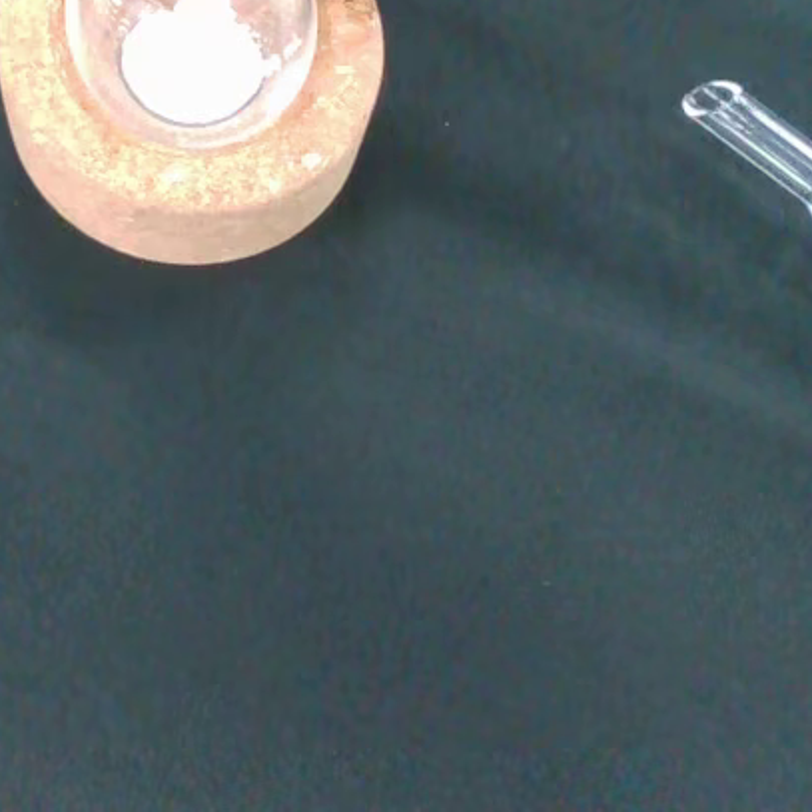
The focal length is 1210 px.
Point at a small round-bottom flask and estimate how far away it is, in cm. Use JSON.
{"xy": [192, 24], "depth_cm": 23.0}
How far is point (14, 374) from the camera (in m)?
0.250
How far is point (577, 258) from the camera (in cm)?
27.7
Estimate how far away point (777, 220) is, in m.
0.287
